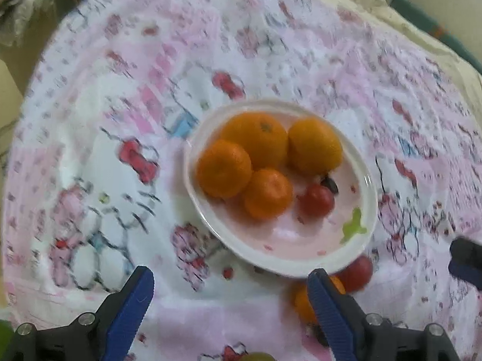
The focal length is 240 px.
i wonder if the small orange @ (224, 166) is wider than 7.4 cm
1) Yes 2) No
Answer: 2
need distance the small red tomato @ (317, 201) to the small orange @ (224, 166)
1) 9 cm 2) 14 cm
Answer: 1
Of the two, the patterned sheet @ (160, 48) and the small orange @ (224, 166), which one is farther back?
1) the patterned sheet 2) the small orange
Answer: 1
